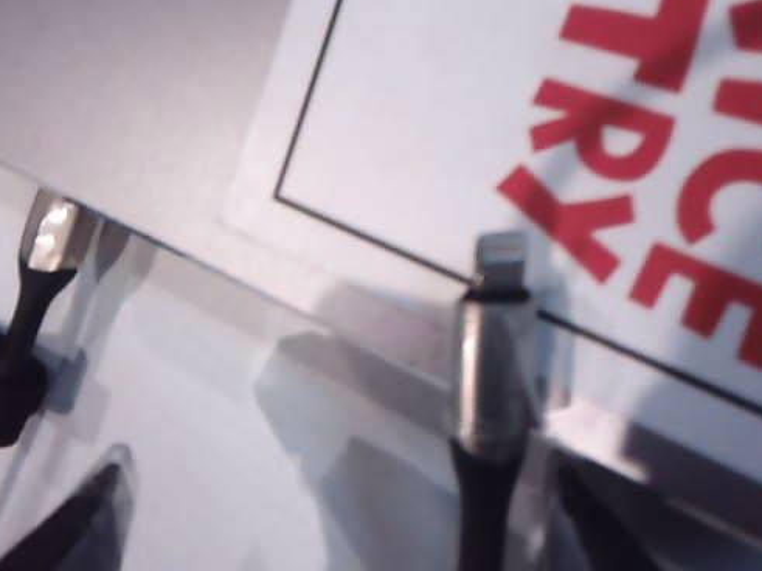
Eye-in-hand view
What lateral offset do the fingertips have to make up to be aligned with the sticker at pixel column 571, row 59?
Right by 3 centimeters.

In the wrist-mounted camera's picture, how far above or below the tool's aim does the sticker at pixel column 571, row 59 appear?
Up by 5 centimeters.

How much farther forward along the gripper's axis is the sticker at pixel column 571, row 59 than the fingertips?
2 centimeters.

